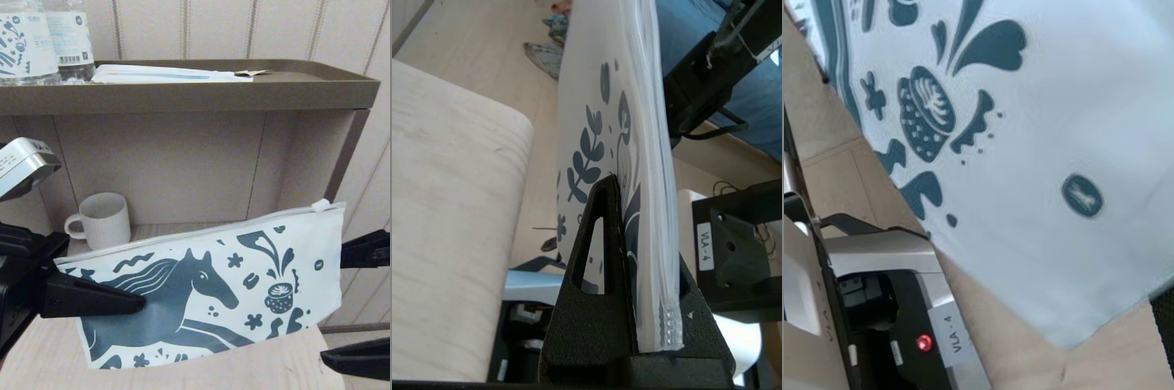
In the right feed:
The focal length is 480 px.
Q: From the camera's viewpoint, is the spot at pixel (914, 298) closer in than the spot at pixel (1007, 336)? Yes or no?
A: No
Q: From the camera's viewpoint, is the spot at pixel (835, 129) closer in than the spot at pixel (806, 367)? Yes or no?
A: No
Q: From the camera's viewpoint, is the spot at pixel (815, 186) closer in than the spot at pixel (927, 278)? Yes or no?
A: No
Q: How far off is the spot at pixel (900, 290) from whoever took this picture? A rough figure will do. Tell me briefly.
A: Estimated at 872 mm.
